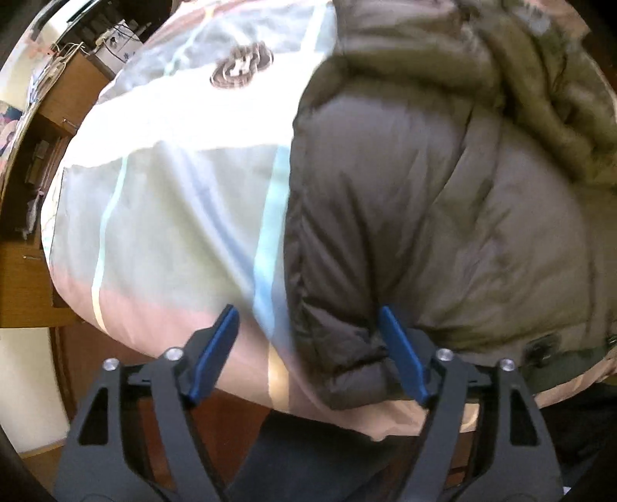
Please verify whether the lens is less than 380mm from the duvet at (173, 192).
Yes.
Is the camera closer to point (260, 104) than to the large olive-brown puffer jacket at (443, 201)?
No.
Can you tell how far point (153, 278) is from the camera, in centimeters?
16.6cm.
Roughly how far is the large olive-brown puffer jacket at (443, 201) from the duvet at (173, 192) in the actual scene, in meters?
0.206m.
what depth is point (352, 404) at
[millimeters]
114mm.
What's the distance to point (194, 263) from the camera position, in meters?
0.163m.
